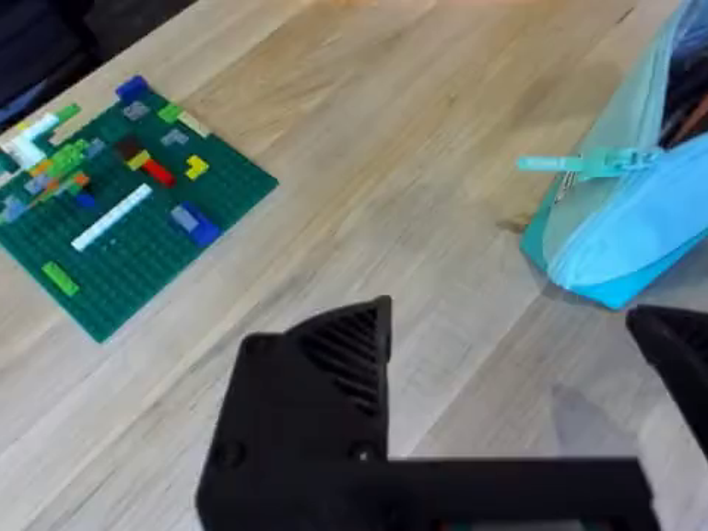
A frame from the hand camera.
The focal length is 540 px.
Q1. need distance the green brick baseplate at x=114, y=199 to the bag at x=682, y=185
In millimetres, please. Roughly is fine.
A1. 372 millimeters

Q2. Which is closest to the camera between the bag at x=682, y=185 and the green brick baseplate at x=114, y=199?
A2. the bag

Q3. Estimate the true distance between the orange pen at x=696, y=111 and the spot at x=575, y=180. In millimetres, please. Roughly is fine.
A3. 118 millimeters

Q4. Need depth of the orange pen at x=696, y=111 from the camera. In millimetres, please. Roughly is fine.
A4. 342 millimeters

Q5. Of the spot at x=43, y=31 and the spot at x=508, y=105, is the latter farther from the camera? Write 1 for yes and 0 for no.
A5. 0

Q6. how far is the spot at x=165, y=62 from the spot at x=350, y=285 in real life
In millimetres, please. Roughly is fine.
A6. 272 millimeters

